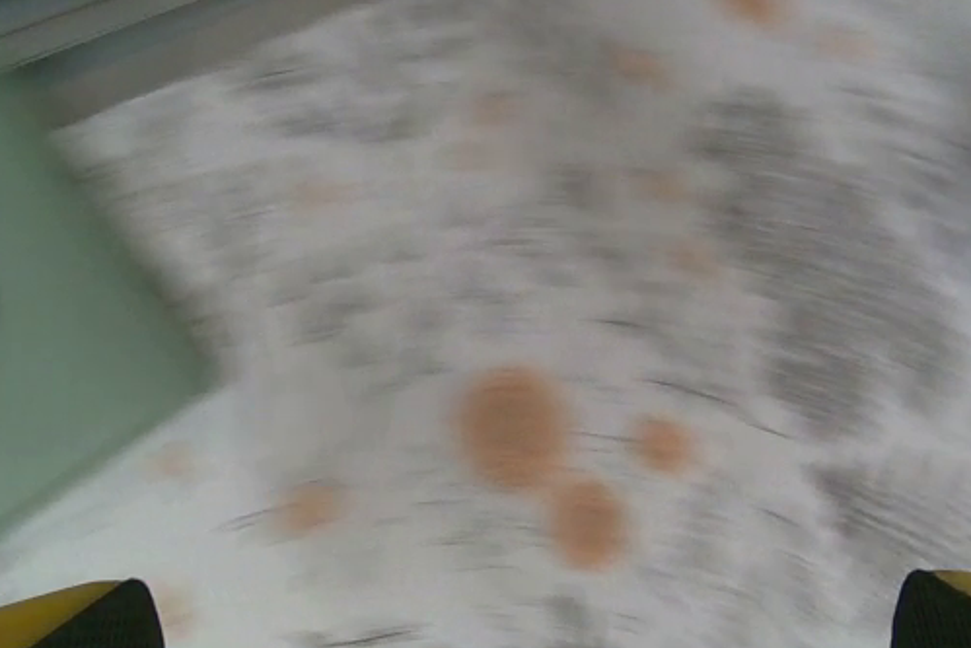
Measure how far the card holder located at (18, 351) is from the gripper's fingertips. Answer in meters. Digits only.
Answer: 0.156
